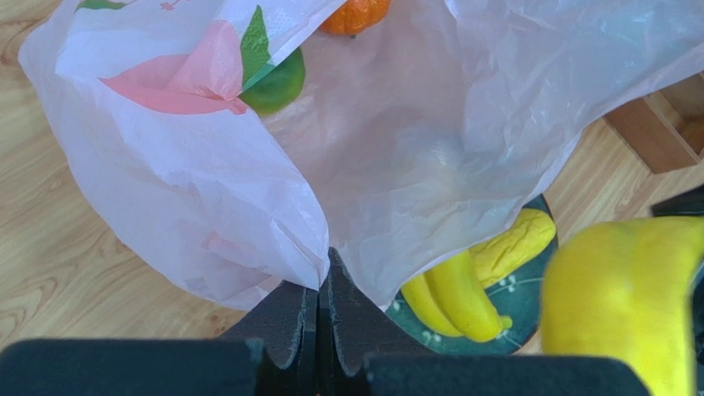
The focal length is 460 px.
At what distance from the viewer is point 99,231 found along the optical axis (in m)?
0.352

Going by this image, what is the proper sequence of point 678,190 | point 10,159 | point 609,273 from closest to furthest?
point 609,273 → point 10,159 → point 678,190

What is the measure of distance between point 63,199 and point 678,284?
408 mm

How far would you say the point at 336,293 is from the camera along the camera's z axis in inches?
4.18

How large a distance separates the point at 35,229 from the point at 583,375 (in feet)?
1.317

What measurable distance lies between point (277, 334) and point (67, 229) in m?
0.338

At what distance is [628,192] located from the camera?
1.732ft

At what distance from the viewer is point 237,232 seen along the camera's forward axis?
0.121m

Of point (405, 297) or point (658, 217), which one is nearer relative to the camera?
point (658, 217)

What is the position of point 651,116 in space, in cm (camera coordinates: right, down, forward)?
(31.1, -8.5, 49.8)

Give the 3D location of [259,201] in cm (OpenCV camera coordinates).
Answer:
(-2.4, 0.1, 11.8)

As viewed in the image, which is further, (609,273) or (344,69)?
(344,69)

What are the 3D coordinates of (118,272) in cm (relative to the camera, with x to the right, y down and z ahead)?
(-18.6, 5.9, 35.1)

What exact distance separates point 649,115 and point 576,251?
0.319 meters

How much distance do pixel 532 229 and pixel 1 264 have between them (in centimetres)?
43.3

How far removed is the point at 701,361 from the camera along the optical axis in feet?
1.656

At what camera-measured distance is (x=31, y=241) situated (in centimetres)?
33.6

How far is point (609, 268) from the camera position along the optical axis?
9.75 inches

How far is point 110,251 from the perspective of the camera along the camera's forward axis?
0.352m

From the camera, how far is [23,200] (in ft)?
1.112

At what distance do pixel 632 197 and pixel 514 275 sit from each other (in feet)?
0.623

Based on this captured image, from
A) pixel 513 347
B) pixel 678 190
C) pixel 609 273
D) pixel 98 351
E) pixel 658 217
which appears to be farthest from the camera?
pixel 678 190

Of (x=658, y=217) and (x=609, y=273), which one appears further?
(x=658, y=217)
